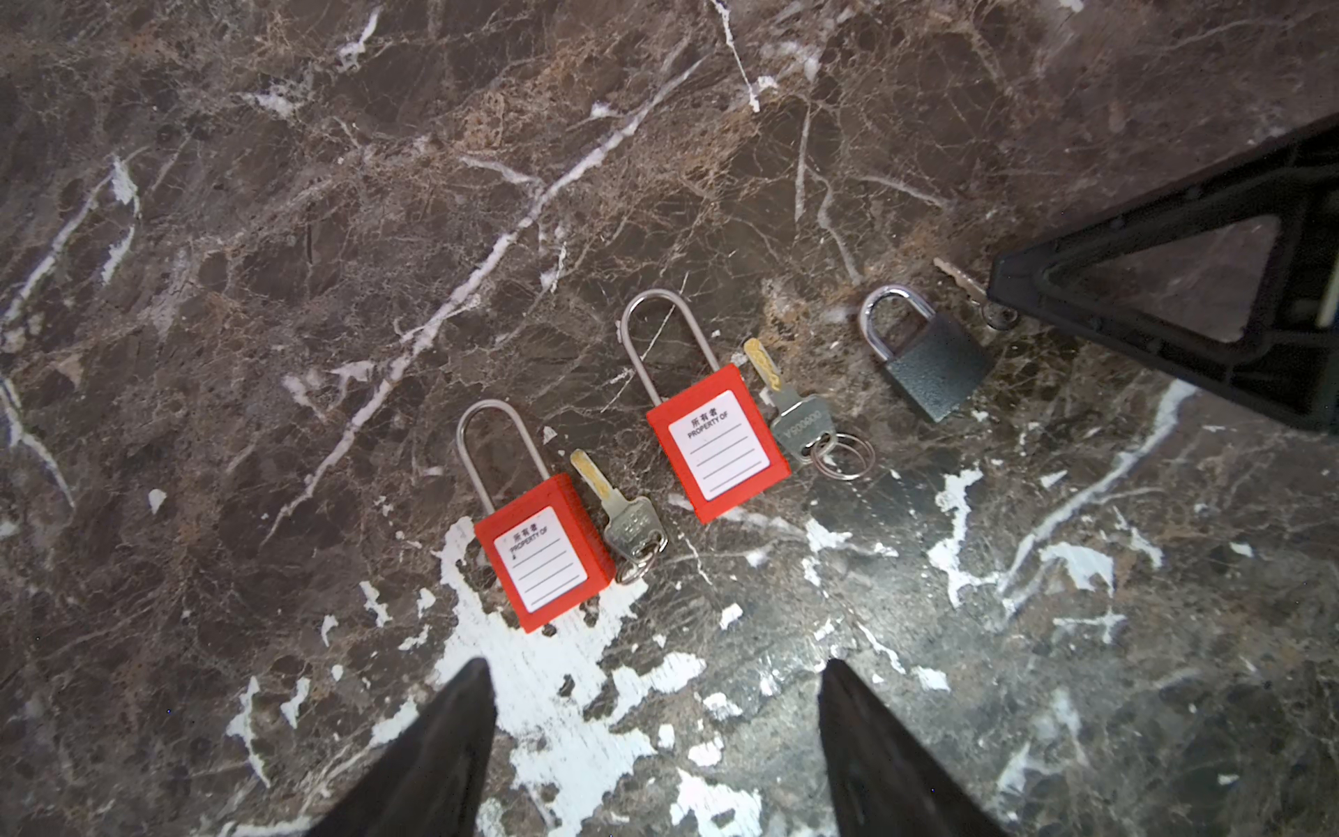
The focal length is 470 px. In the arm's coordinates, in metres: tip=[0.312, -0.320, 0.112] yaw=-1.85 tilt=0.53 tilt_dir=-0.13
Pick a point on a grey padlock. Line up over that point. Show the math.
Grey padlock: at (936, 367)
Spot straight below the gripper: (668, 564)
Gap right in the image ~ 0.103 m
Gap up in the image ~ 0.073 m
Image right, in the arm's axes = (cos(yaw), sin(yaw)) = (cos(-1.85), sin(-1.85)) = (-0.276, -0.961)
Image up, in the arm's axes = (-sin(yaw), cos(yaw)) = (0.961, -0.276)
Move = gap right * image right + gap up * image up = 0.103 * (-0.276, -0.961) + 0.073 * (0.961, -0.276) = (0.042, -0.119) m
New position = tip + move = (0.312, -0.320) + (0.042, -0.119) = (0.354, -0.439) m
Distance to move = sqrt(0.042**2 + (-0.119)**2) = 0.126 m
Lined up before moving (within 0.02 m)? 0.126 >= 0.02, so no
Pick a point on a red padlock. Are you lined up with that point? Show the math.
Red padlock: at (718, 443)
Spot straight below the gripper: (668, 564)
Gap right in the image ~ 0.020 m
Gap up in the image ~ 0.046 m
Image right, in the arm's axes = (cos(yaw), sin(yaw)) = (cos(-1.85), sin(-1.85)) = (-0.276, -0.961)
Image up, in the arm's axes = (-sin(yaw), cos(yaw)) = (0.961, -0.276)
Move = gap right * image right + gap up * image up = 0.020 * (-0.276, -0.961) + 0.046 * (0.961, -0.276) = (0.039, -0.032) m
New position = tip + move = (0.312, -0.320) + (0.039, -0.032) = (0.351, -0.352) m
Distance to move = sqrt(0.039**2 + (-0.032)**2) = 0.050 m
Lined up (within 0.02 m)? 0.050 >= 0.02, so no
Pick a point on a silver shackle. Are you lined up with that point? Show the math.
Silver shackle: at (490, 402)
Spot straight below the gripper: (668, 564)
Gap right in the image ~ -0.072 m
Gap up in the image ~ 0.063 m
Image right, in the arm's axes = (cos(yaw), sin(yaw)) = (cos(-1.85), sin(-1.85)) = (-0.276, -0.961)
Image up, in the arm's axes = (-sin(yaw), cos(yaw)) = (0.961, -0.276)
Move = gap right * image right + gap up * image up = -0.072 * (-0.276, -0.961) + 0.063 * (0.961, -0.276) = (0.080, 0.052) m
New position = tip + move = (0.312, -0.320) + (0.080, 0.052) = (0.392, -0.268) m
Distance to move = sqrt(0.080**2 + 0.052**2) = 0.095 m
Lined up (within 0.02 m)? 0.095 >= 0.02, so no
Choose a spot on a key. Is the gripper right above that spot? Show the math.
Key: at (634, 533)
Spot straight below the gripper: (668, 564)
Gap right in the image ~ -0.014 m
Gap up in the image ~ 0.012 m
Image right, in the arm's axes = (cos(yaw), sin(yaw)) = (cos(-1.85), sin(-1.85)) = (-0.276, -0.961)
Image up, in the arm's axes = (-sin(yaw), cos(yaw)) = (0.961, -0.276)
Move = gap right * image right + gap up * image up = -0.014 * (-0.276, -0.961) + 0.012 * (0.961, -0.276) = (0.015, 0.010) m
New position = tip + move = (0.312, -0.320) + (0.015, 0.010) = (0.327, -0.310) m
Distance to move = sqrt(0.015**2 + 0.010**2) = 0.018 m
Lined up (within 0.02 m)? 0.018 < 0.02, so yes
